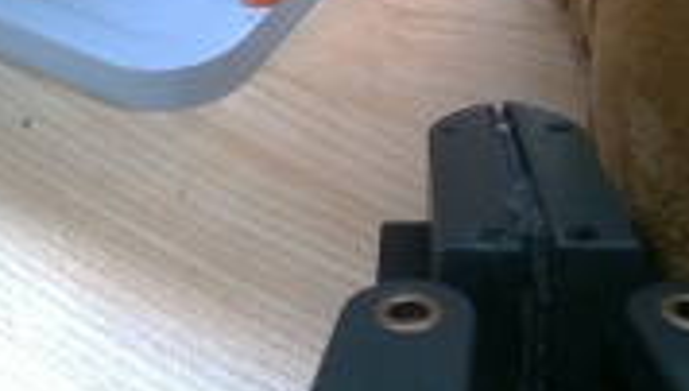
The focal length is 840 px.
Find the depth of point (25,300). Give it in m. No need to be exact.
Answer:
0.16 metres, roughly.
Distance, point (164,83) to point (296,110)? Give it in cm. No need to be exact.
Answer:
My estimate is 3 centimetres.
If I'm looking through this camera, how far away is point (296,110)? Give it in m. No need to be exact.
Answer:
Its depth is about 0.19 metres.
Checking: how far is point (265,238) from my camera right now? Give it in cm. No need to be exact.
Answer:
Approximately 17 centimetres.
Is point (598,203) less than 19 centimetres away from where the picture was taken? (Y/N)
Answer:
Y
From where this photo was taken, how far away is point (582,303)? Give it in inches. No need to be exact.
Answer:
That's 3 inches.
